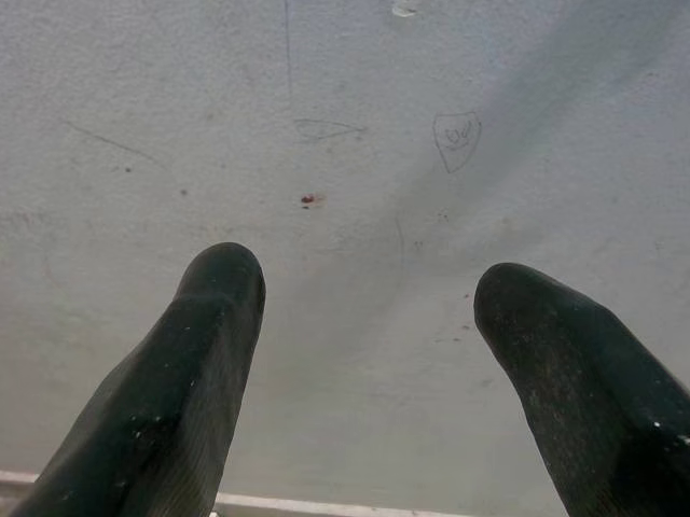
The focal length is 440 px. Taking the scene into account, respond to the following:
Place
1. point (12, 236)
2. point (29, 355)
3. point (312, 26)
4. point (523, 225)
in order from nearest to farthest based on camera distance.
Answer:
point (312, 26)
point (523, 225)
point (12, 236)
point (29, 355)

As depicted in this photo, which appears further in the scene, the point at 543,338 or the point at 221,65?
the point at 221,65

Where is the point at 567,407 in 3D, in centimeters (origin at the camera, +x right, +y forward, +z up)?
(3.5, 7.1, -2.4)

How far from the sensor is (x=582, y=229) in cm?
32.9

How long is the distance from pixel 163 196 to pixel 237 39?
0.137 m

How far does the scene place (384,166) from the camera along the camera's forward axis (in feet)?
1.011

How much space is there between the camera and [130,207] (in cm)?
34.7

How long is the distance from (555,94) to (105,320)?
17.36 inches

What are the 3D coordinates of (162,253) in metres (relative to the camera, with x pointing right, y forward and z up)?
(-0.161, 0.375, 0.005)

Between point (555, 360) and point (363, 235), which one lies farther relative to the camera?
point (363, 235)

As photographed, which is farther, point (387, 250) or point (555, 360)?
point (387, 250)

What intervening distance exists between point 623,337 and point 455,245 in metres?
0.283

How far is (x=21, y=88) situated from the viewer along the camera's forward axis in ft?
0.957

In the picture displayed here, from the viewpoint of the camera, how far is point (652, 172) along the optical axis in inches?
11.67

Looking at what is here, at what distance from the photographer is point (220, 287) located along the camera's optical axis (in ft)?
0.264

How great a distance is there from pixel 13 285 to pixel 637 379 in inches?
20.05

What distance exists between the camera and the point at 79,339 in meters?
0.462

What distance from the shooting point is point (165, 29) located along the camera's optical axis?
0.261 m

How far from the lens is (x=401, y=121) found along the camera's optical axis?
11.28 inches

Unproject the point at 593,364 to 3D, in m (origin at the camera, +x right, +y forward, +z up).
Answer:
(0.036, 0.065, -0.016)

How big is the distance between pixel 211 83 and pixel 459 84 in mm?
156

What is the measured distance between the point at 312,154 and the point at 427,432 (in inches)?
14.59

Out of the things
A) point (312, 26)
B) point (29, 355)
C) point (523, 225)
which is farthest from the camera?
point (29, 355)
